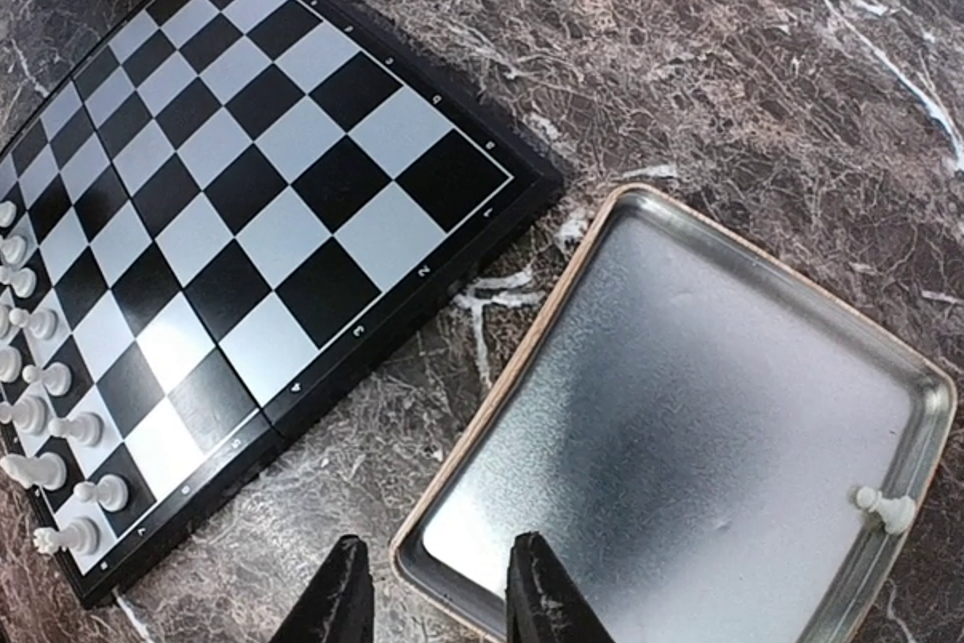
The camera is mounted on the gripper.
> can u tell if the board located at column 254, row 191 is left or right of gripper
Left.
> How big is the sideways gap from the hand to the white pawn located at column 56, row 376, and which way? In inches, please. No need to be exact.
Left 7 in.
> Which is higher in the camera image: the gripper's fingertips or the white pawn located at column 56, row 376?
The white pawn located at column 56, row 376.
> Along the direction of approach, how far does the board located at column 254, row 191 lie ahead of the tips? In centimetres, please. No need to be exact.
15 cm.
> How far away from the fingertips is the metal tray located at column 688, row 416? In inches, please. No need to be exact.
5 in.
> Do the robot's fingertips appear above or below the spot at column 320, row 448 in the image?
Below.
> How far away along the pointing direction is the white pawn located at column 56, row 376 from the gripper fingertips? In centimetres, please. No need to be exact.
11 cm.
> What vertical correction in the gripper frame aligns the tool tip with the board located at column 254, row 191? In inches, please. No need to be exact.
Up 1 in.
